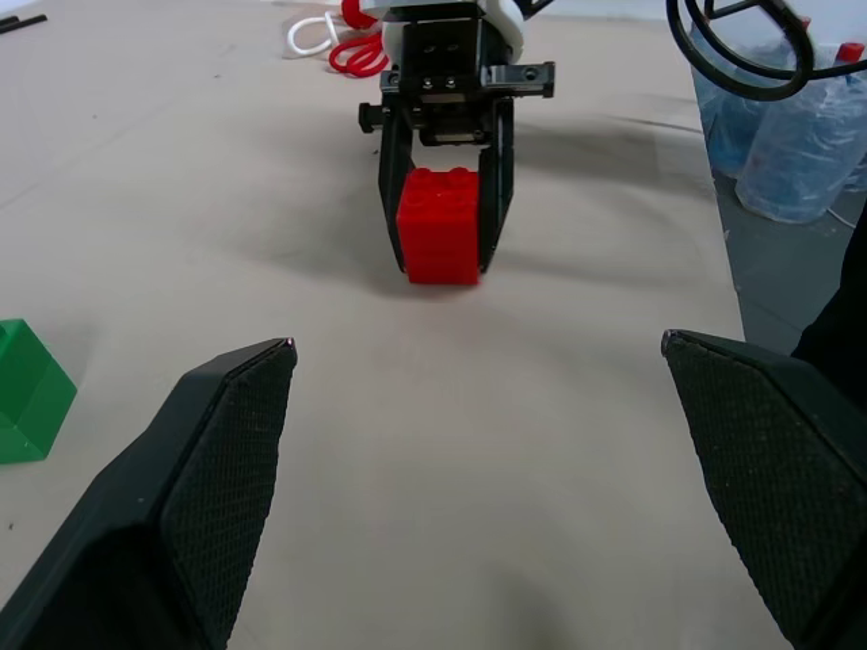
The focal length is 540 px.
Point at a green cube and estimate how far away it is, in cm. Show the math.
Pixel: (37, 392)
Endpoints: (37, 339), (37, 459)
Size in the image = 459 - 339 = 120 px
Real size: about 4.0 cm
Depth = focal length * real size / size in the image = 540 * 4.0 / 120 = 18.0 cm
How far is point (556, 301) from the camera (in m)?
0.226
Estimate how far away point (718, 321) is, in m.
0.218
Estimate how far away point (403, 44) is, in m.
0.234
